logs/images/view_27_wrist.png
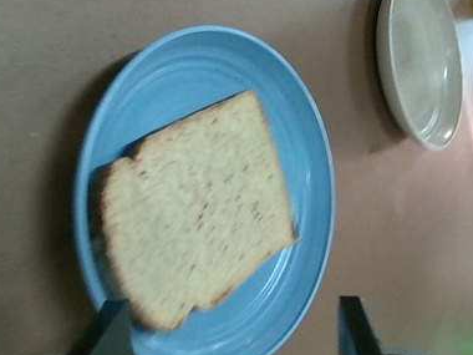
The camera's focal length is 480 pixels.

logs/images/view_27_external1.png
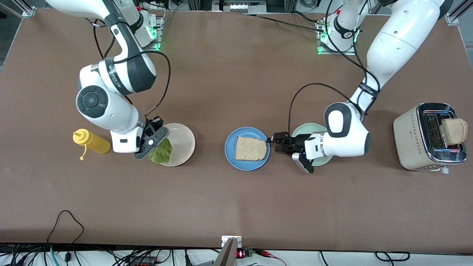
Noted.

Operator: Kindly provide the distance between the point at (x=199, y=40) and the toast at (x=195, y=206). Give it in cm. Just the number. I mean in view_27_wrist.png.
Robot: 9.4
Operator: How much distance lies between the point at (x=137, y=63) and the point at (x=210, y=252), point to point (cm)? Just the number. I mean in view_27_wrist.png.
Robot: 11.0
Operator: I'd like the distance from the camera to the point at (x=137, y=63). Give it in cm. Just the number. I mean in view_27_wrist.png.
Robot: 23.9
